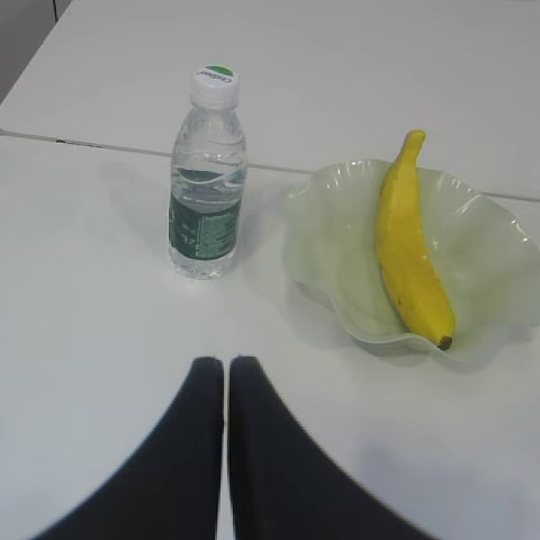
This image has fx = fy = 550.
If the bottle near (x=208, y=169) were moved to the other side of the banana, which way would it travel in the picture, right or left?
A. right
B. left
A.
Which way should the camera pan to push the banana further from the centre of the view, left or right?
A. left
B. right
A.
